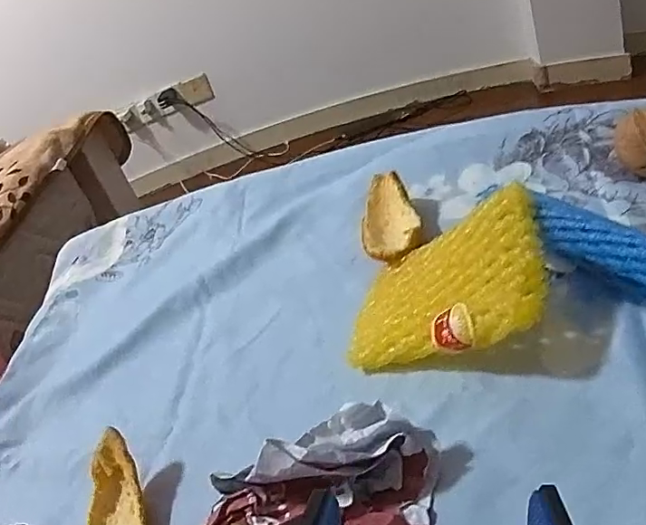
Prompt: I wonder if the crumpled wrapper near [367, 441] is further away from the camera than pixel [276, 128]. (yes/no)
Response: No

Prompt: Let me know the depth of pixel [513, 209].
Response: 18.6 cm

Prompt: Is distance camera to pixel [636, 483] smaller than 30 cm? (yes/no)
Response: Yes

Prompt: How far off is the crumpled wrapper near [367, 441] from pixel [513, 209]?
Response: 9.4 cm

